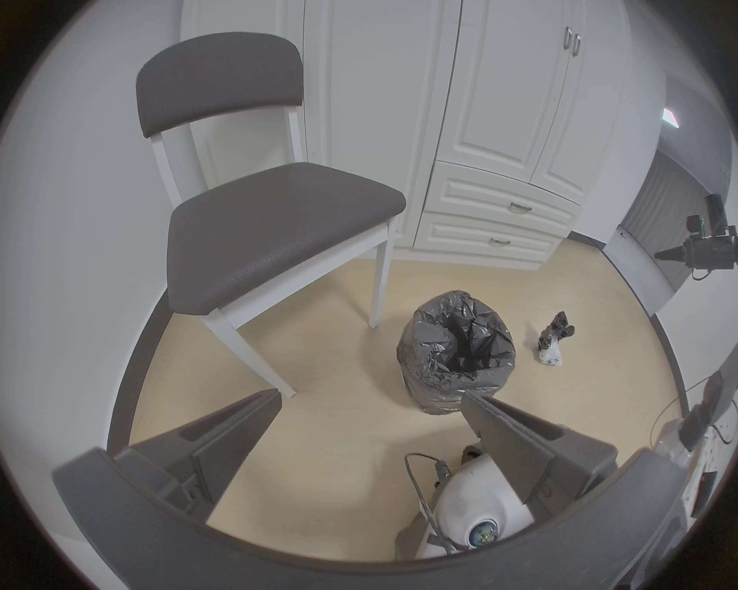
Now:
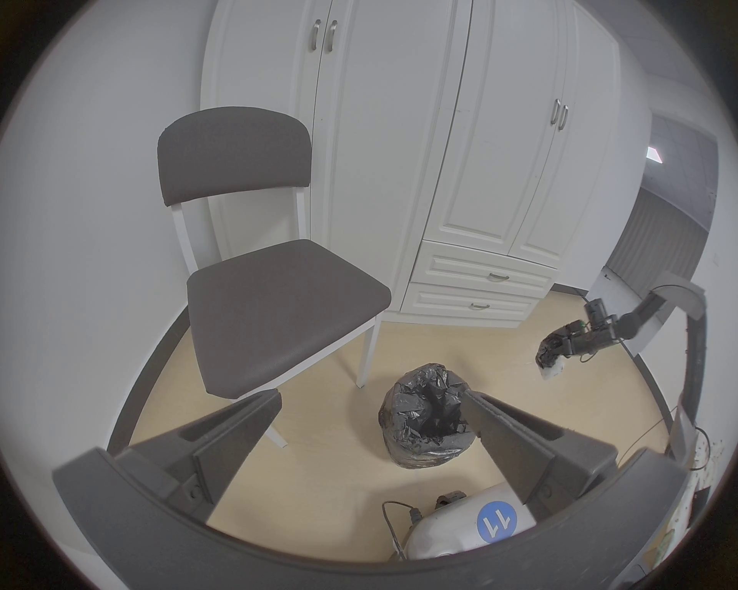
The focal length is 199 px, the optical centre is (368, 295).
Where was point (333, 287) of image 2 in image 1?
[335, 192]
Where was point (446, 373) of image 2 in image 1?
[473, 302]
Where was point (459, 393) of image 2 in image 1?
[487, 324]
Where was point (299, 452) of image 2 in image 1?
[309, 402]
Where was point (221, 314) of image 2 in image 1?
[201, 229]
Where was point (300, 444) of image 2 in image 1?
[310, 393]
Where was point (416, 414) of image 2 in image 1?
[442, 347]
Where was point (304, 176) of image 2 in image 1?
[296, 91]
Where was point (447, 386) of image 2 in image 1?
[475, 316]
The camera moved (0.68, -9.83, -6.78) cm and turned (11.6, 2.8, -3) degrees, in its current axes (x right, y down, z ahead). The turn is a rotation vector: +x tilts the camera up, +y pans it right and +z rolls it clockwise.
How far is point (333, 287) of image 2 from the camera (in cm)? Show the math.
Match in image 1: (335, 192)
Lens distortion: too large to triangulate
Estimated depth ~ 41.7 cm
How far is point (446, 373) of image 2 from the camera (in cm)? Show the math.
Match in image 1: (473, 302)
Lens distortion: too large to triangulate
Estimated depth ~ 50.7 cm
